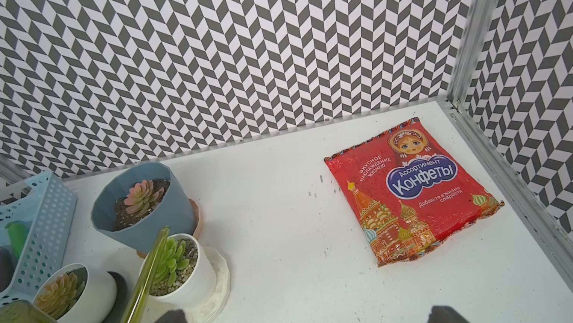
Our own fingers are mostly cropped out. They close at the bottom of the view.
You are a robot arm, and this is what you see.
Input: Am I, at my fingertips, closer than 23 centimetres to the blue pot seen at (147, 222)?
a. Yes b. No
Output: b
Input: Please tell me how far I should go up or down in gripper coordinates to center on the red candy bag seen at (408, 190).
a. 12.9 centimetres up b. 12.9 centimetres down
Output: b
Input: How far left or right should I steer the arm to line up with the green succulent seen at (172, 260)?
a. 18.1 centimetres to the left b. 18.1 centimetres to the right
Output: a
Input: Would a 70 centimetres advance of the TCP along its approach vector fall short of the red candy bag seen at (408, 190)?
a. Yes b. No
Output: b
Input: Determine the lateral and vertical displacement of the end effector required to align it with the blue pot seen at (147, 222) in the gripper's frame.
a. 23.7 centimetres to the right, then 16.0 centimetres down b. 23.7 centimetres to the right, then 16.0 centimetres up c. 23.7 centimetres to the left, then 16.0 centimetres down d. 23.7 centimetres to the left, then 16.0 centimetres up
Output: c
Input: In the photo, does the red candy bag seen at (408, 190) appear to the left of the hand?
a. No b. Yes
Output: a
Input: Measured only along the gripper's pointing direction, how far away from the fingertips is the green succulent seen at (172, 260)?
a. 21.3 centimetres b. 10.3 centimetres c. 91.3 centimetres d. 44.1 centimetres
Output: a
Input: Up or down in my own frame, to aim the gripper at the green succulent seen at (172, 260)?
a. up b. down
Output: b
